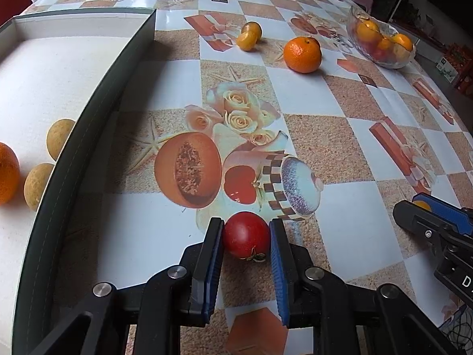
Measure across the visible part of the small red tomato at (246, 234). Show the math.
Physical size: about 2.3 cm
Opposite edges: (243, 258), (250, 212)
Apparent size = sqrt((250 - 243)^2 + (258 - 212)^2) = 47 px
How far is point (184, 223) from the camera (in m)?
0.128
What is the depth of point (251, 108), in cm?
19.1
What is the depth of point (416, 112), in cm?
26.8
